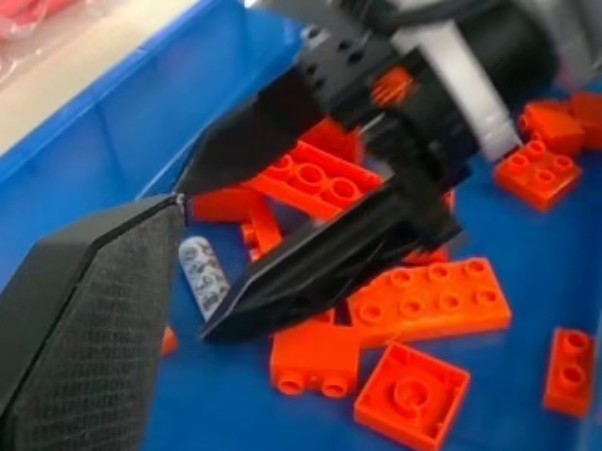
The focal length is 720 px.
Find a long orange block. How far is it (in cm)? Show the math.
Location: (411, 304)
Edges: (351, 311), (501, 291)
Size in pixels = √((501 - 351)² + (311 - 291)²) = 151 px
True size ≈ 5.5 cm
Depth = focal length · true size / size in pixels = 720 · 5.5 / 151 = 26.2 cm
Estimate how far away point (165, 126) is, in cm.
31.7
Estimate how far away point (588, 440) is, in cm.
21.8
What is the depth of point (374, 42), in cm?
21.5
